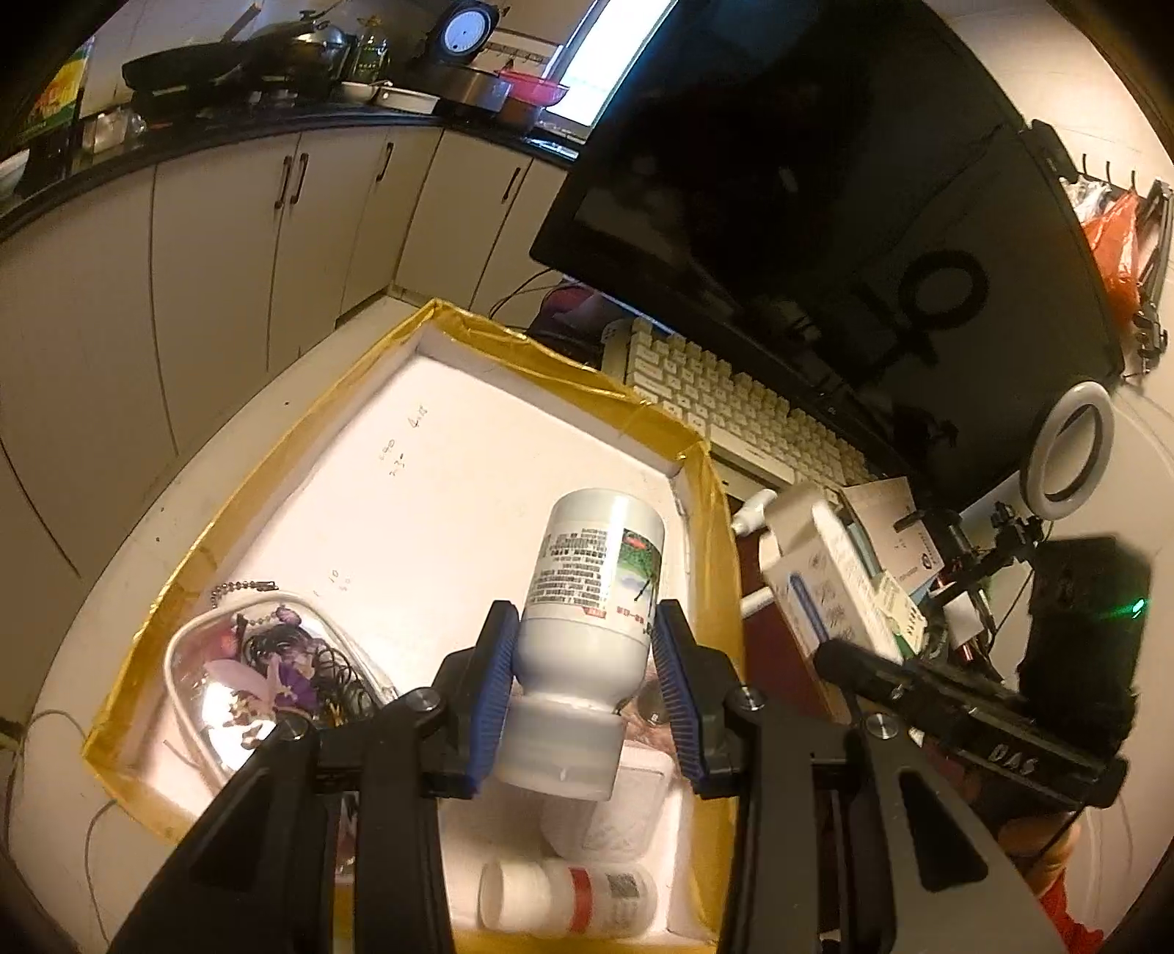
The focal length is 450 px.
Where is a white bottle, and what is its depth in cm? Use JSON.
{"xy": [580, 657], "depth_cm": 9.7}
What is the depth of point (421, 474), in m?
0.23
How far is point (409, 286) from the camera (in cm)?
154.2
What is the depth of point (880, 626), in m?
0.16
